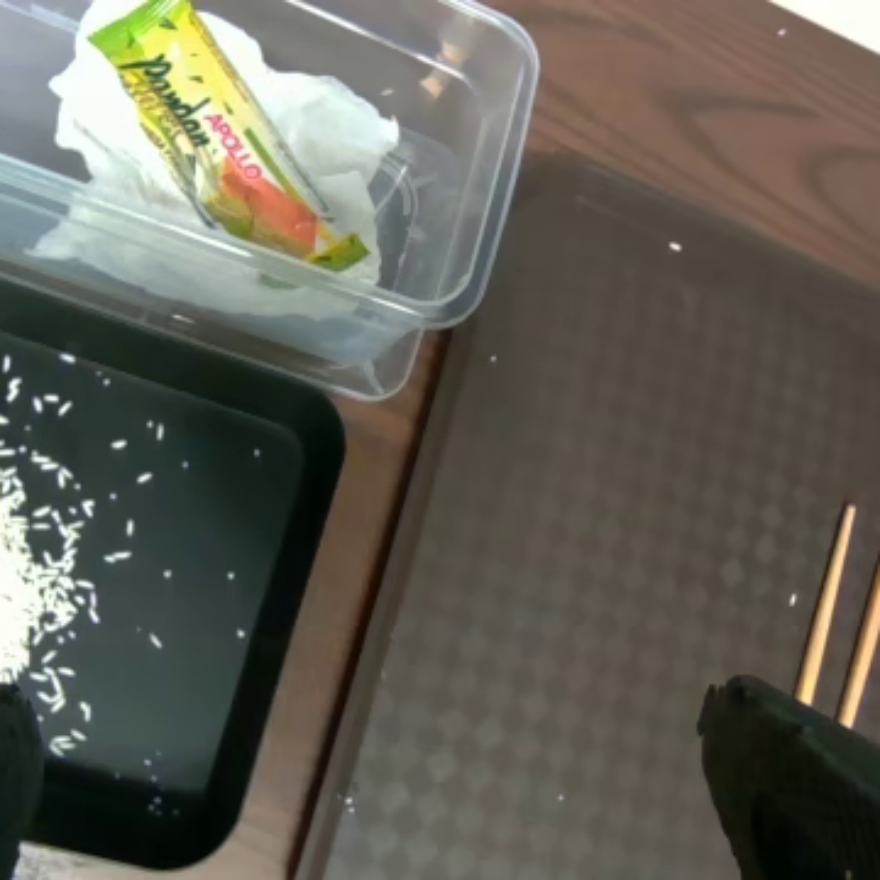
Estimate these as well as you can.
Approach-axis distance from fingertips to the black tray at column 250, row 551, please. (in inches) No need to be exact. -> 8 in or so.
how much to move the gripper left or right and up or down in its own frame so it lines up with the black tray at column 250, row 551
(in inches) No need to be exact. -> Shift 2 in to the left and 5 in down.
